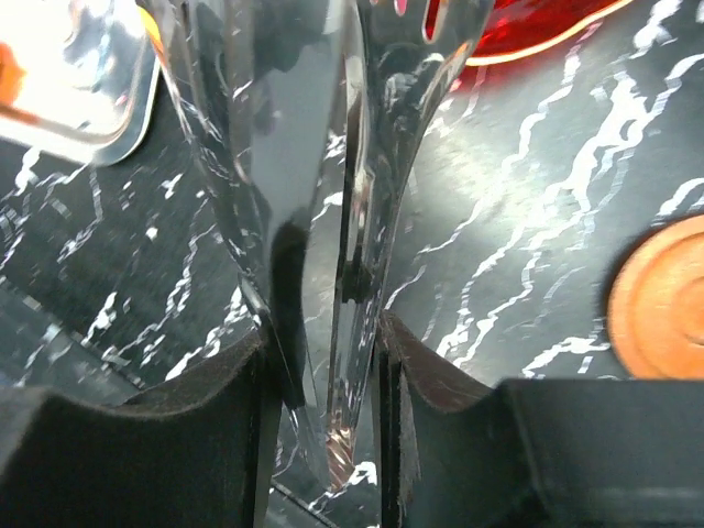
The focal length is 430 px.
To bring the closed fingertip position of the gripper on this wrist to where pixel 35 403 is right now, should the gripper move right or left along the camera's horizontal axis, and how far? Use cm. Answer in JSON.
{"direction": "left", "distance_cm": 1.7}

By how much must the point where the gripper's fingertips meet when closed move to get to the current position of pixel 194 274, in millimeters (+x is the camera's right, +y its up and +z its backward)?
(-96, 13, -133)

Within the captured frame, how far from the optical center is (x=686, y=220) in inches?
9.03

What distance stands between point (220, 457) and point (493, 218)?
0.216 m

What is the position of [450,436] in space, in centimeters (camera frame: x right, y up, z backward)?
(1.1, -1.9, -5.0)

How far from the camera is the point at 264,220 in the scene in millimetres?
83

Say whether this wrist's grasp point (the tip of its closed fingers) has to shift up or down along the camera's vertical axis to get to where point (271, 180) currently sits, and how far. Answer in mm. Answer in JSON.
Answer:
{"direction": "up", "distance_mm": 32}

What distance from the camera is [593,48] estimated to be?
23.1cm

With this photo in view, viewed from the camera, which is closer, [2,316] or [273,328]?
[273,328]

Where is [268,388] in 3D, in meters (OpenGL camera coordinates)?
(-0.023, -0.033, -0.117)

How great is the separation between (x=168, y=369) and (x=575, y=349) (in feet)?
0.864

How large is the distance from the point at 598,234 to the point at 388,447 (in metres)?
0.200

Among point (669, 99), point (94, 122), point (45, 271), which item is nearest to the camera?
point (669, 99)

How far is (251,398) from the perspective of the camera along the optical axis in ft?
0.313

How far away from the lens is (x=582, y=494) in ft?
0.099

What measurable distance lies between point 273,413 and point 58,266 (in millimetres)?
252

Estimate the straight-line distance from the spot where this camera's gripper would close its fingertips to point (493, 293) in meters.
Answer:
0.142

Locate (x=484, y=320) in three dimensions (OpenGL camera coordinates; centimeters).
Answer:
(8.0, -3.2, -26.1)

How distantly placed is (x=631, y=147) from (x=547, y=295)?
9.3cm

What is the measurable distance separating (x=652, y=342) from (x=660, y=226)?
0.066 meters

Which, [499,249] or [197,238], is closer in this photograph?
[499,249]

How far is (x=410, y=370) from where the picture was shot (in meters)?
0.089

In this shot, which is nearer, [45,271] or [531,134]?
[531,134]

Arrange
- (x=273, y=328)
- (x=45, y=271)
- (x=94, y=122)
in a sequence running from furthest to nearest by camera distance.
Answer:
(x=45, y=271) → (x=94, y=122) → (x=273, y=328)

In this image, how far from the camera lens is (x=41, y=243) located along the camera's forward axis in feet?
0.965

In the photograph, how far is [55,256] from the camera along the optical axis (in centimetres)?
29.4

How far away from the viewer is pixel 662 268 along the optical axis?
0.235 meters
